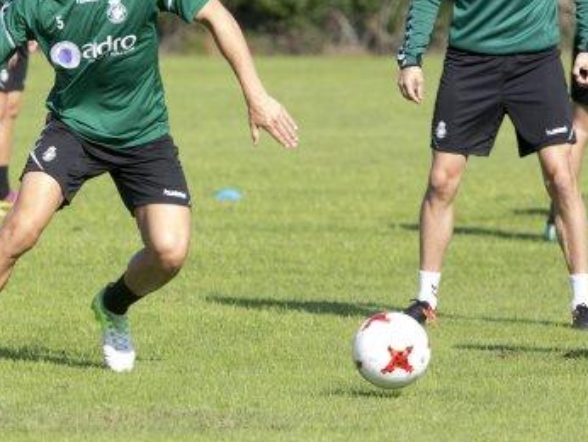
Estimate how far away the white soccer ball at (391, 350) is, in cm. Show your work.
Opposite edges: (352, 350), (431, 350)
Actual size ≈ 30.0 cm
Size in pixels = 431 - 352 = 79 px
Focal length ≈ 4330 px
Distance = focal length × actual size / size in pixels = 4330 × 30.0 / 79 = 1644.3 cm
